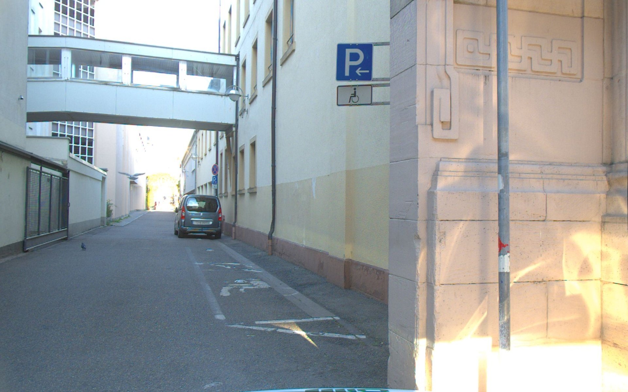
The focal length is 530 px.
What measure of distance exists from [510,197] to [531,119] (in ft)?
2.13

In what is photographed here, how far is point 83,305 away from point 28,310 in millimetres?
609

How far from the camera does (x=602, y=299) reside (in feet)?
10.7

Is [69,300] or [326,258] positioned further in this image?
[326,258]

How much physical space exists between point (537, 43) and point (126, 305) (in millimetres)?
5609

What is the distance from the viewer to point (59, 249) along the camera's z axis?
1472cm

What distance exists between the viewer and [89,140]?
3652 centimetres

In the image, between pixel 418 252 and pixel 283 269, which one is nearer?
pixel 418 252

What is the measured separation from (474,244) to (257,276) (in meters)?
7.33

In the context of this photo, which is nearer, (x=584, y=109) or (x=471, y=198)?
(x=471, y=198)

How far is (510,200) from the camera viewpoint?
3100 millimetres

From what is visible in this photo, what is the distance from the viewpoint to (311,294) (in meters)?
7.82

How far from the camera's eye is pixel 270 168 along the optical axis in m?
14.8

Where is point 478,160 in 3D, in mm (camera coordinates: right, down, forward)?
(948, -184, 3134)

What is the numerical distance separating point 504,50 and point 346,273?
521 cm

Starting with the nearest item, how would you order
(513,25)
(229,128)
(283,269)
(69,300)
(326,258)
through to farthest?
(513,25) < (69,300) < (326,258) < (283,269) < (229,128)

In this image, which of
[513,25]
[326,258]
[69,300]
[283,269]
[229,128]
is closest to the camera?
[513,25]

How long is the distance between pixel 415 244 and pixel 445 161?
1.64 ft

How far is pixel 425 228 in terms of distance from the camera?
3045 mm

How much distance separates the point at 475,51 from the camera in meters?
3.15

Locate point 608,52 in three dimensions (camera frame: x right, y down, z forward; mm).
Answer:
(1881, -868, 3433)

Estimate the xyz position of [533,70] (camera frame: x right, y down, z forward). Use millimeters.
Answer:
(1336, -728, 3284)

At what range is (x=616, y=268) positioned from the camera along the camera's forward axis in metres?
3.24
